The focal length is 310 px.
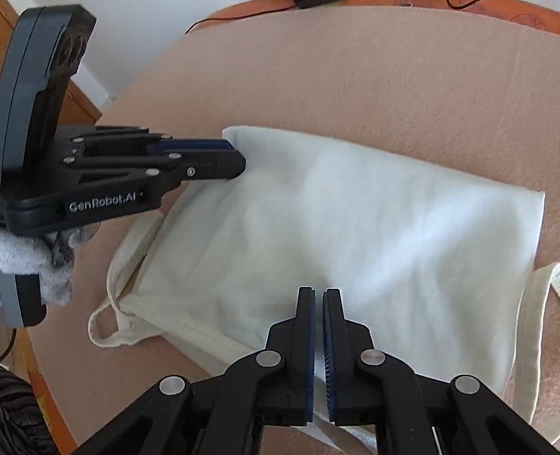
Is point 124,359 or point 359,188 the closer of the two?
point 359,188

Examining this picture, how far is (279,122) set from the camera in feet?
0.713

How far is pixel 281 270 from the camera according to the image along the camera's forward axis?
0.468ft

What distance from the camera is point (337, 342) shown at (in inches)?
3.43

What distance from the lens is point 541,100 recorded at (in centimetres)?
14.1

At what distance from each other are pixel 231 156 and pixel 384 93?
11.7 centimetres

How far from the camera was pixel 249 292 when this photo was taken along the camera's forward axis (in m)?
0.145

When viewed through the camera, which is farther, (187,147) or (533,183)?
(187,147)

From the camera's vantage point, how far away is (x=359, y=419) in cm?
6.5

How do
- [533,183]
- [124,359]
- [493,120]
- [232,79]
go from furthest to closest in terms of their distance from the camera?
[232,79], [124,359], [493,120], [533,183]

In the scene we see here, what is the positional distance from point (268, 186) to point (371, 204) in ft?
0.190

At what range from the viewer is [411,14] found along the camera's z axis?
23.9 centimetres

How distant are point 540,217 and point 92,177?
217 mm

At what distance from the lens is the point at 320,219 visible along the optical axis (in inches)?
5.67

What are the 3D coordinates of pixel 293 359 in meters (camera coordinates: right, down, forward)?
(0.003, 0.038, 0.082)

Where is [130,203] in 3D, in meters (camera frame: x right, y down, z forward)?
(-0.069, -0.010, 0.127)

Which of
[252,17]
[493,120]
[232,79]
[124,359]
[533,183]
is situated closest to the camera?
[533,183]

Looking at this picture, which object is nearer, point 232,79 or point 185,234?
point 185,234

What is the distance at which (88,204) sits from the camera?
0.114m

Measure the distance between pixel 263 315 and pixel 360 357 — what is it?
2.60 inches

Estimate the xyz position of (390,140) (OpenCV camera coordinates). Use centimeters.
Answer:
(6.6, -5.2, 17.1)

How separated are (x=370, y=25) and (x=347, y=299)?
0.888 feet

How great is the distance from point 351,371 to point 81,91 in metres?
1.761
